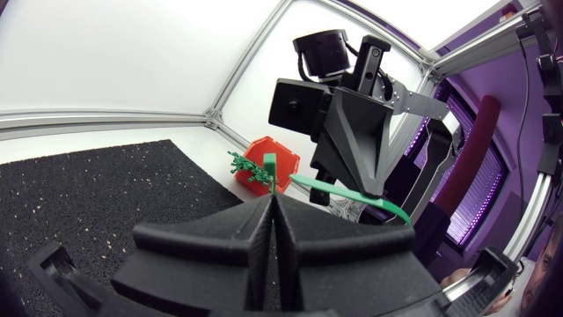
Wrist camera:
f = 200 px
Q1. How far off is the surface at <177, 199> from whoever took this picture? Round it. Tell me briefly.
A1. It's roughly 33 centimetres from the lens.

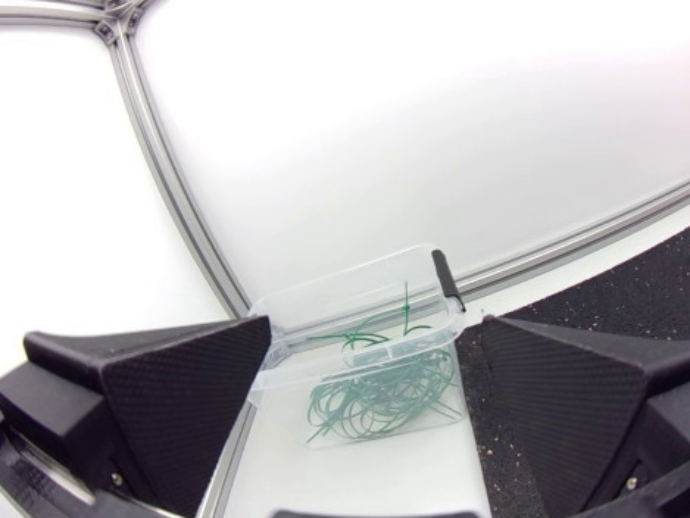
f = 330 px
Q2. How far off is the surface at <353, 102> from whoever took this picture? Round it. Tell me briefly.
A2. It's roughly 48 centimetres from the lens.

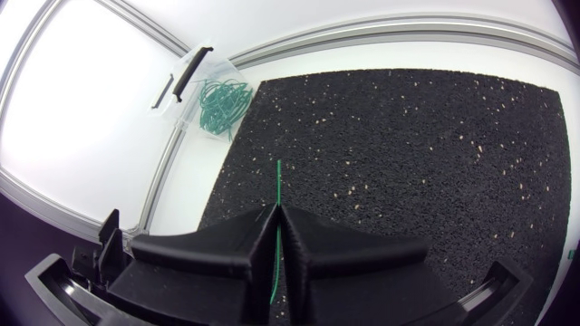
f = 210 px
Q3. How far off is the surface at <240, 32> from whoever took this picture? Round it. Tell me briefly.
A3. It's roughly 49 centimetres from the lens.

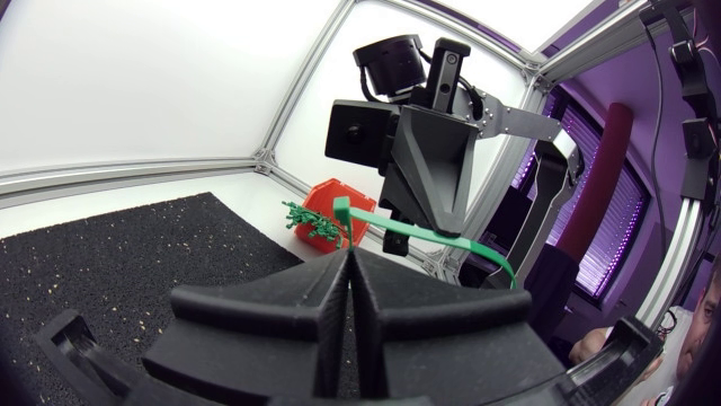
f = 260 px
Q4. How far off is the surface at <293, 248> from whoever took this picture? Round it. Tell me briefly.
A4. It's roughly 51 centimetres from the lens.

